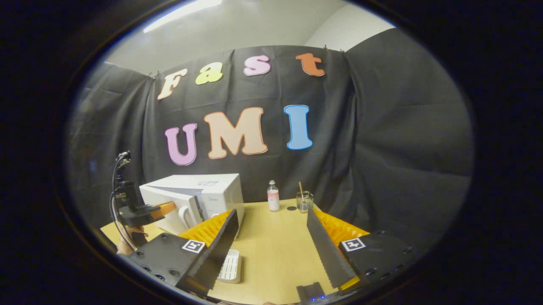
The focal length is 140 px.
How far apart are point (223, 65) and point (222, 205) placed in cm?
101.2

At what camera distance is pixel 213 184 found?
47.1cm

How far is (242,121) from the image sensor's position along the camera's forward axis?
0.759 metres

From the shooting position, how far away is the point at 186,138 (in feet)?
2.457

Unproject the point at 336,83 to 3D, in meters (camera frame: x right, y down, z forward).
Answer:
(0.439, -0.571, 0.744)

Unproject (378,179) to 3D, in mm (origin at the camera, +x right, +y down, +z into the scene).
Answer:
(628, 162, 626)

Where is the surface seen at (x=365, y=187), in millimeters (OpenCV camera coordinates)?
(605, 233, 719)

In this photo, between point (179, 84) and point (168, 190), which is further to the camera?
point (179, 84)

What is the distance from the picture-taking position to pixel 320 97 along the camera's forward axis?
771 millimetres

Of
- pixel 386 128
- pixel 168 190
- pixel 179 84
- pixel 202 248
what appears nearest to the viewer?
pixel 202 248

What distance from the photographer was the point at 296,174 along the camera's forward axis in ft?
2.682

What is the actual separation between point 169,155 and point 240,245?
2.620ft

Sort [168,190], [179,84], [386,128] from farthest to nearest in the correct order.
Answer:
[179,84], [386,128], [168,190]

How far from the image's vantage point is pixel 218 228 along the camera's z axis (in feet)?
0.333

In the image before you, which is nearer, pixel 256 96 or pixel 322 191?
pixel 256 96

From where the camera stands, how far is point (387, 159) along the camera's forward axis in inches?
22.32

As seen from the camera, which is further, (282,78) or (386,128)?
(282,78)

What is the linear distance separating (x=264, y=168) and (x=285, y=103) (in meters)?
0.461

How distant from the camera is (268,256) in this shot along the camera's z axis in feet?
1.104

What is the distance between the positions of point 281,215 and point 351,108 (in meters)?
0.878

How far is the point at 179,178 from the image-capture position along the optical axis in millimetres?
555

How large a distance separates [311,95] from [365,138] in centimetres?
46.6

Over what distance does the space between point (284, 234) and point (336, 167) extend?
1.923 feet
